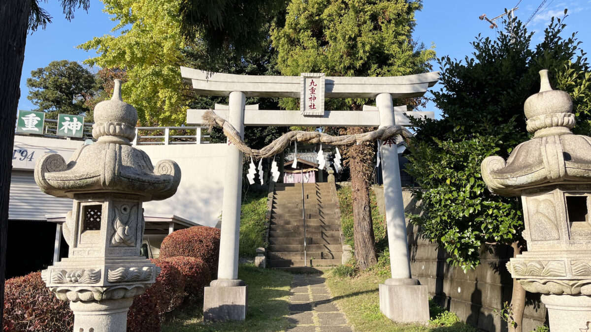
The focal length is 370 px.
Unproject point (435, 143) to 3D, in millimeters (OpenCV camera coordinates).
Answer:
(1967, -319, 5242)

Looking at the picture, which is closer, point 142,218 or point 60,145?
point 142,218

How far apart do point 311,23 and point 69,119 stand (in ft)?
32.1

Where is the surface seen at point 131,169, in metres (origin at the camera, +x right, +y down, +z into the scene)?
(-1.48, 0.04, 3.36)

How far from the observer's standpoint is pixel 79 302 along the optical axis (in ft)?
11.0

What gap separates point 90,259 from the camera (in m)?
3.44

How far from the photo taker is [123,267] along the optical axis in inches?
132

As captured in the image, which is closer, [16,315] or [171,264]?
[16,315]

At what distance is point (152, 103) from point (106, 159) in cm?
1425

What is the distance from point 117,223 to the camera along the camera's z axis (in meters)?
3.61

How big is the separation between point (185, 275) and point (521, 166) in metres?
6.31

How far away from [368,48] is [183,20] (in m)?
6.77

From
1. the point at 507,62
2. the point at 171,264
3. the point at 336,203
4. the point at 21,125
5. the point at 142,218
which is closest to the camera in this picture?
the point at 142,218

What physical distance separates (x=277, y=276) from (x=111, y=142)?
853 cm

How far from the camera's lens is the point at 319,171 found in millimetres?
26797

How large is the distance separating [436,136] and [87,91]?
2563cm

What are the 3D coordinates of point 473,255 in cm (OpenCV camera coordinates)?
(217, 109, 453)

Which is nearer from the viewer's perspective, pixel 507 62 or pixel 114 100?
pixel 114 100

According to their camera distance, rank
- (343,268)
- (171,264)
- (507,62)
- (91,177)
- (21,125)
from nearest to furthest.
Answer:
(91,177) → (507,62) → (171,264) → (343,268) → (21,125)

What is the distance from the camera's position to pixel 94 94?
25.2 meters

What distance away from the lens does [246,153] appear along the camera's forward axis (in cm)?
699

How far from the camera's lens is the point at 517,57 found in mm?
4844

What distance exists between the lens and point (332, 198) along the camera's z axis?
1759cm
